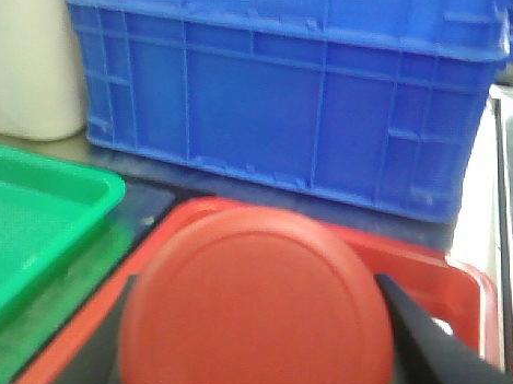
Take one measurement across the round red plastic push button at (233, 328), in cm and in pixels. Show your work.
Real span ≈ 4.0 cm
Opposite edges: (121, 328), (389, 328)
Span in the image = 389 - 121 = 268 px
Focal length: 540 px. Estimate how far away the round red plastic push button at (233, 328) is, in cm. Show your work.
Depth = focal length * real span / span in the image = 540 * 4.0 / 268 = 8.1 cm
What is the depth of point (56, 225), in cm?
48.9
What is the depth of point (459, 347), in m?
0.089
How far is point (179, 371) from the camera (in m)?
0.077
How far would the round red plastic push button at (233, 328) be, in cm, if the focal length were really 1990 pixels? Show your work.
Depth = focal length * real span / span in the image = 1990 * 4.0 / 268 = 29.7 cm
